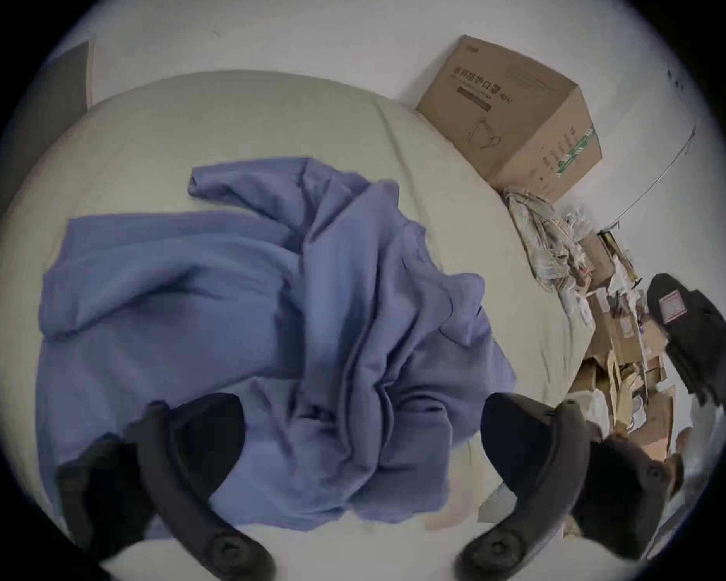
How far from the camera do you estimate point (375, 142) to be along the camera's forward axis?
0.358 meters

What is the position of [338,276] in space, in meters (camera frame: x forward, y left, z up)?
(0.140, 0.016, 0.009)

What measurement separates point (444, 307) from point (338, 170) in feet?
0.679

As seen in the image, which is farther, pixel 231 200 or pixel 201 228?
pixel 231 200

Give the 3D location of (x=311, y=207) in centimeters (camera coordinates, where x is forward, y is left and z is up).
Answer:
(18.0, 4.5, 7.3)

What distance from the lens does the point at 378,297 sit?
0.146m

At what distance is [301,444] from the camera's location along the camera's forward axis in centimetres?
10.6

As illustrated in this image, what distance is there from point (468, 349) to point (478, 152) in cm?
76.0

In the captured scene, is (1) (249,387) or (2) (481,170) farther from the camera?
(2) (481,170)

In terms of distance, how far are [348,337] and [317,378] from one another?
32 mm

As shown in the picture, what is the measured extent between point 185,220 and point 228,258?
73 millimetres

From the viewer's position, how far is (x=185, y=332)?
4.40 inches

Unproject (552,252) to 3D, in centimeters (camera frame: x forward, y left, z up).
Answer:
(45.2, -52.0, 10.7)

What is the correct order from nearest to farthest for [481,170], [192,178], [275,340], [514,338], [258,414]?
[258,414]
[275,340]
[192,178]
[514,338]
[481,170]

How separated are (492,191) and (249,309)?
703 millimetres

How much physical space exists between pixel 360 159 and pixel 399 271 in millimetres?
235

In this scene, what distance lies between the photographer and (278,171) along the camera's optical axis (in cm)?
18.9

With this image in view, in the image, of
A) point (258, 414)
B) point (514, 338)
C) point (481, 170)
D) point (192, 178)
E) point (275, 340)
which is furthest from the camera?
point (481, 170)

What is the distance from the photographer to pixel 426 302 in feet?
0.475

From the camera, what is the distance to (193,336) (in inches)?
4.47

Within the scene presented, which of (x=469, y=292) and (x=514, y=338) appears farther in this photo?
(x=514, y=338)

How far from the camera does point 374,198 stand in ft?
0.583

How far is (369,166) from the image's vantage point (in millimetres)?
297
